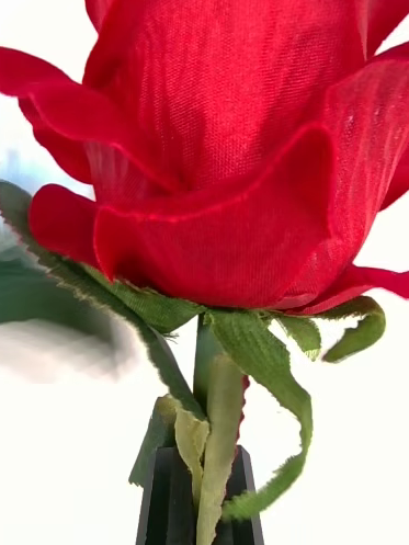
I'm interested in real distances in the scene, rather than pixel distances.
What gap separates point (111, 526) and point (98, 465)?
1.04 inches

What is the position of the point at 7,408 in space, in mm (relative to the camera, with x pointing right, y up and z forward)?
(-80, -55, 175)

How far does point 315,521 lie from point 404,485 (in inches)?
1.53

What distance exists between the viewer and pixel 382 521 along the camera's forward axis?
0.601 ft

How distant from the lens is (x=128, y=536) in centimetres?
18.2

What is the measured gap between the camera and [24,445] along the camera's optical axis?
0.177m

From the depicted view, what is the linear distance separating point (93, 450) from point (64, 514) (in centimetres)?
3.0

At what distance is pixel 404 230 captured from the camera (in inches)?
6.73

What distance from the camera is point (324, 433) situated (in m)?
0.180

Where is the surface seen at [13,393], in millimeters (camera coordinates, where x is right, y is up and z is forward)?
(-77, -49, 174)

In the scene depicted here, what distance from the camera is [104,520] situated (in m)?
0.181

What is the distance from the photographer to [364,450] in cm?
18.0

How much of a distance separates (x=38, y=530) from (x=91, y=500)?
0.083 feet

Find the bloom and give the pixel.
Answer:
[229,112]

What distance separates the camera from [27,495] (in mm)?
179
